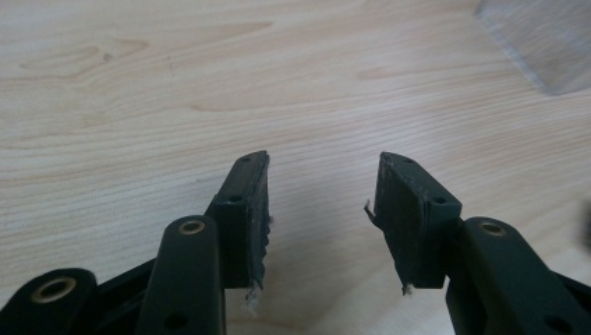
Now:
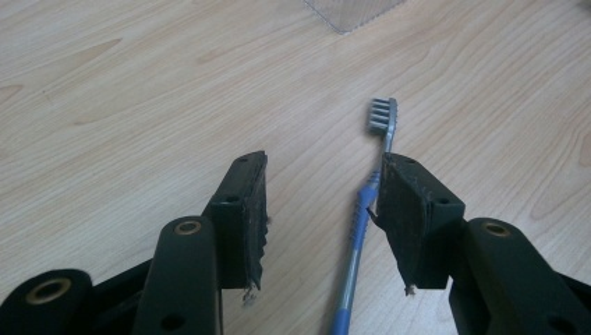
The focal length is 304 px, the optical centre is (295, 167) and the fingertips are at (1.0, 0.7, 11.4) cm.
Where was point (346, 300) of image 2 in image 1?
out of view
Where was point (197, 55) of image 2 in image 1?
[359, 67]
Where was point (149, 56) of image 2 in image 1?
[301, 52]
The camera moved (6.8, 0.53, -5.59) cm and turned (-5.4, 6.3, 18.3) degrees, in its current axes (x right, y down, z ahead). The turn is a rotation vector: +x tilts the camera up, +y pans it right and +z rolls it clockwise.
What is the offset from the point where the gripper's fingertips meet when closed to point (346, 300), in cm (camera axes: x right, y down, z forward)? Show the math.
Same point in image 1: out of view, so can't triangulate
Depth ≈ 15.5 cm
Right of the camera = (x − centre x) × depth ÷ focal length = (346 − 295) × 15.5 ÷ 304 = 2.6 cm
Down from the camera = (y − centre y) × depth ÷ focal length = (300 − 167) × 15.5 ÷ 304 = 6.8 cm
From the fingertips = (right, down, depth) − fingertips = (2.6, 6.8, 15.5) − (1.0, 0.7, 11.4) = (1.6, 6.1, 4.1) cm
Would closing now pinch that exact spot? no
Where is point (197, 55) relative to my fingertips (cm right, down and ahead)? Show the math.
Same point in image 1: (359, 67)
Lens distortion: small
Corrected for the turn = (359, 67) rotated by (5.4, -6.3, -18.3) degrees = (287, 26)
Disparity in x = 287 − 197 = 90 px
Pixels from centre = 287 − 295 = -8 px
Depth = (focal length × move right − pixels from centre × move ahead) ÷ disparity = (304 × 6.8 − (-8) × (-5.59)) ÷ 90 = (2067.2 − 44.72) ÷ 90 = 2022.48 ÷ 90 = 22.5 cm
Right of the camera = (x − centre x) × depth ÷ focal length = (197 − 295) × 22.5 ÷ 304 = -7.3 cm
Down from the camera = (y − centre y) × depth ÷ focal length = (55 − 167) × 22.5 ÷ 304 = -8.3 cm
From the fingertips = (right, down, depth) − fingertips = (-7.3, -8.3, 22.5) − (1.0, 0.7, 11.4) = (-8.3, -9.0, 11.1) cm
Would closing now pinch that exact spot? no
